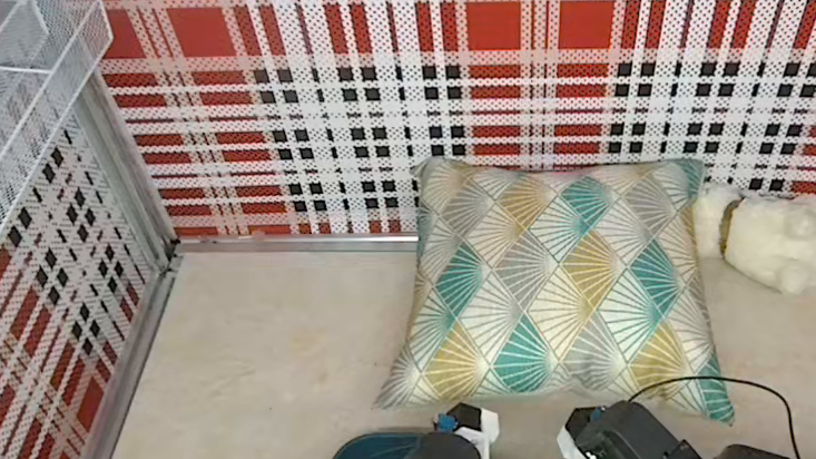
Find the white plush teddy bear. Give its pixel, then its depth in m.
(766, 245), 1.125 m
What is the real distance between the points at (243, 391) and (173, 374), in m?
0.100
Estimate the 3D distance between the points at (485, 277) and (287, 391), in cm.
31.6
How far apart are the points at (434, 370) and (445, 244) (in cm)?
19.3
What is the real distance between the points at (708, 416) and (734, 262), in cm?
30.3
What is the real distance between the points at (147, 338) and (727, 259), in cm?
84.6
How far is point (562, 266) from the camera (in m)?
0.978
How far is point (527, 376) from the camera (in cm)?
94.8
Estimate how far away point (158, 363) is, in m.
1.108
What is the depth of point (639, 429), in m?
0.640
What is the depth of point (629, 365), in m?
0.946
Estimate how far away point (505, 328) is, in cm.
95.1
